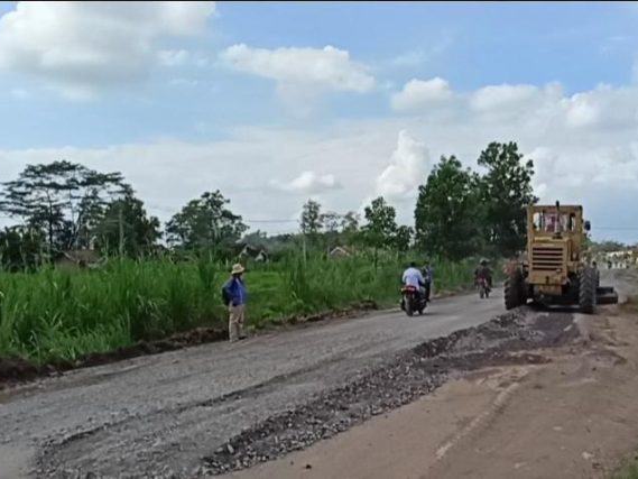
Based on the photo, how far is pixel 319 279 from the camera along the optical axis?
29.0m

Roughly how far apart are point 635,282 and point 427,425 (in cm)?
4365

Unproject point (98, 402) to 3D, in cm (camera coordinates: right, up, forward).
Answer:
(-281, -207, 1160)

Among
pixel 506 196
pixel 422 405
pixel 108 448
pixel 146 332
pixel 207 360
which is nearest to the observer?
pixel 108 448

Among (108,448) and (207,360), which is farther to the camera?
(207,360)

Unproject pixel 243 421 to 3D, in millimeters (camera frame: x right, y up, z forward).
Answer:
(-792, -1919, 9560)

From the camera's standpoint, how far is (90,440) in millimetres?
8967

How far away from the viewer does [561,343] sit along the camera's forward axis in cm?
1687

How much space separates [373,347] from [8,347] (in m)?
6.40

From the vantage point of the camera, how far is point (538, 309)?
2720cm

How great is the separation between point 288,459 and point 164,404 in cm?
335

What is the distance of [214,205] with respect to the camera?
66.5 m

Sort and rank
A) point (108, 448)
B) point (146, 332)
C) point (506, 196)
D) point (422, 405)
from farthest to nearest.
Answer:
point (506, 196) → point (146, 332) → point (422, 405) → point (108, 448)

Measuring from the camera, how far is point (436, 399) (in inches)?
425

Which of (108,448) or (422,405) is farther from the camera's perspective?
(422,405)

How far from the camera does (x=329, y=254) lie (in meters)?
33.2

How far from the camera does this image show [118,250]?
2100 cm

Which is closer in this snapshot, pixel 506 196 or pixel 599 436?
pixel 599 436

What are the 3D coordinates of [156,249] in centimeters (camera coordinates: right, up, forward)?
(-397, -25, 2223)

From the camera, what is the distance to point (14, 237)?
25402mm

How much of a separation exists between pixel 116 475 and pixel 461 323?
15.7 metres

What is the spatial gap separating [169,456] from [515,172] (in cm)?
5331

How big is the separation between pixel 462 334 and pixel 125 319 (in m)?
6.85
